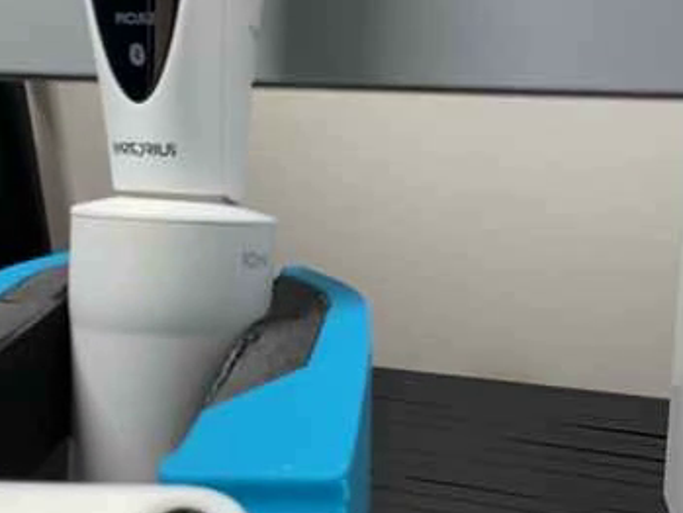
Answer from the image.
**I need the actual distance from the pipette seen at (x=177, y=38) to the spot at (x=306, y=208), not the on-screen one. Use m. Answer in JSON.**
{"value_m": 0.867}

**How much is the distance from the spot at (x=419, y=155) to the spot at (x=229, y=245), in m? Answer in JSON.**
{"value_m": 0.800}

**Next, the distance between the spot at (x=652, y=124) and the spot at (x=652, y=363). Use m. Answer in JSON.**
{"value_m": 0.251}

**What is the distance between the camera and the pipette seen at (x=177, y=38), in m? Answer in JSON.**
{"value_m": 0.112}

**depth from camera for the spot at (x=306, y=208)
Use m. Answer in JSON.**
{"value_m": 0.978}

